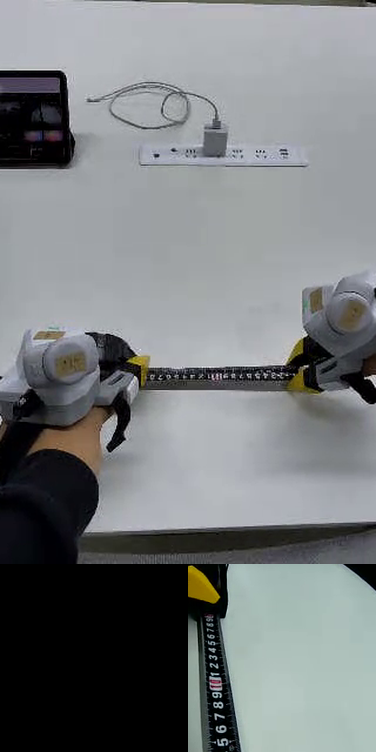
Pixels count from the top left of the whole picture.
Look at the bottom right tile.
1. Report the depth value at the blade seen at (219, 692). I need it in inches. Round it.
It's roughly 5 in from the lens.
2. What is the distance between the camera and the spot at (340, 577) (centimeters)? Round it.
I'd say 41 cm.
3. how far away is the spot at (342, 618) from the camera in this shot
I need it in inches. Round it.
Roughly 11 in.
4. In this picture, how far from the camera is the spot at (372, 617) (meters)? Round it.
Looks like 0.32 m.
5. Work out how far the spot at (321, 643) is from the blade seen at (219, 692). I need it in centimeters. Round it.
approx 14 cm
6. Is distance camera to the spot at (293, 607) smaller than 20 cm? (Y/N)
N.
